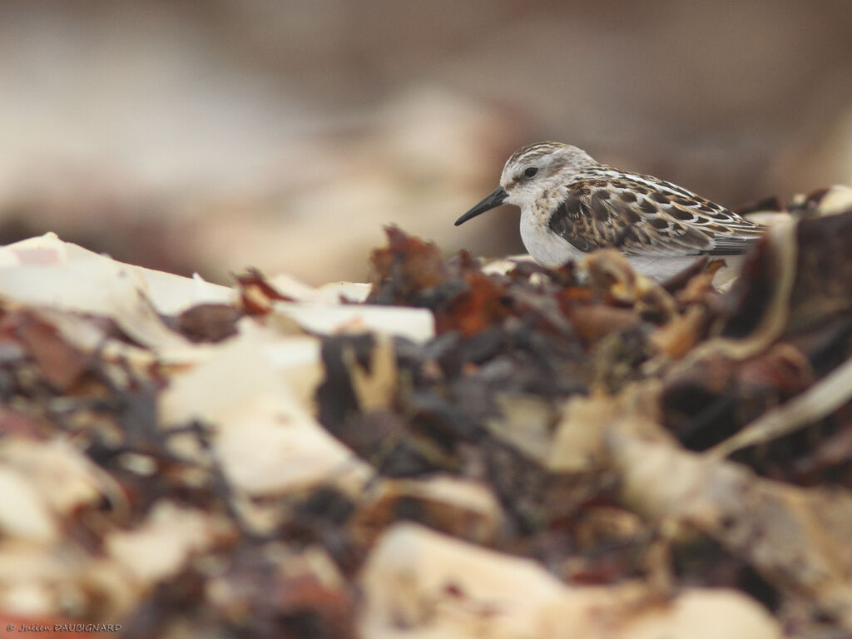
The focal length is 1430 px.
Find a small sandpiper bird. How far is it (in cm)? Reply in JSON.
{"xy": [611, 214], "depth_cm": 53.5}
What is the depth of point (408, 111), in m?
0.771
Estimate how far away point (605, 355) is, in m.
0.329
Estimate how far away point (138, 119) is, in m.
0.764
